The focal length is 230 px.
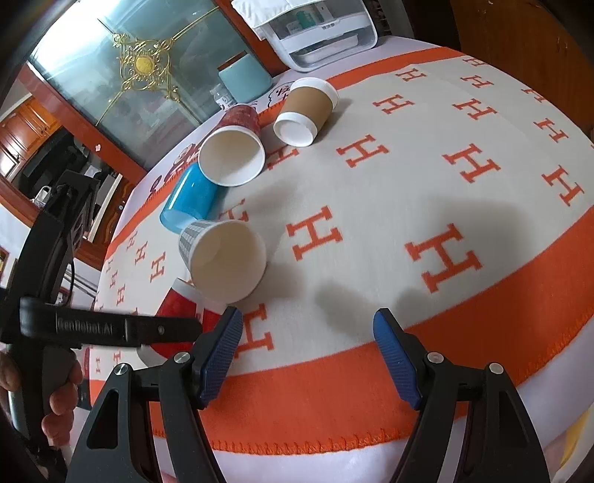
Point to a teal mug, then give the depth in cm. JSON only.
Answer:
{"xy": [245, 78], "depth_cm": 44.5}

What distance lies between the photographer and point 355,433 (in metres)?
0.12

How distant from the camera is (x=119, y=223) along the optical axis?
25.70 inches

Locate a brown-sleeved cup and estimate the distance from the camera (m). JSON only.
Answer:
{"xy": [307, 107], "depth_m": 0.245}

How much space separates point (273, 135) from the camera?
1.126 feet

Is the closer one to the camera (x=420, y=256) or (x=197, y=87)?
(x=420, y=256)

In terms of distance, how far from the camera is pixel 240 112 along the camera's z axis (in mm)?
297

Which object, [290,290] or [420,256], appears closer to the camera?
[420,256]

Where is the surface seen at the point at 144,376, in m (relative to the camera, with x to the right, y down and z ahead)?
(-0.066, 0.050, 0.066)

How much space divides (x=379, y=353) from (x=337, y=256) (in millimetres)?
89

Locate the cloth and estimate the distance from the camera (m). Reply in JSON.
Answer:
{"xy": [483, 282], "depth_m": 0.131}

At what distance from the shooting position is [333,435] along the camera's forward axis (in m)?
0.13

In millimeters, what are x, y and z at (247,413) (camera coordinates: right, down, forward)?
(-54, 142, 164)

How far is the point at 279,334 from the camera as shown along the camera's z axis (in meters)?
0.19

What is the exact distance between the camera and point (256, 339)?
194mm

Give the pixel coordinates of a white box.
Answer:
[319,33]

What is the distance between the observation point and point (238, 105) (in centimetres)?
33.3

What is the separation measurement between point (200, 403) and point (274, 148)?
0.34 meters

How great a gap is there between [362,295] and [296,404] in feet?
0.34

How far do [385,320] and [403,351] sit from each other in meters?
0.02

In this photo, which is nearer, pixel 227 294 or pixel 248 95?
pixel 227 294

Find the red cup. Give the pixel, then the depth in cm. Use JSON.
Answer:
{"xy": [178, 308], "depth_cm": 17.0}
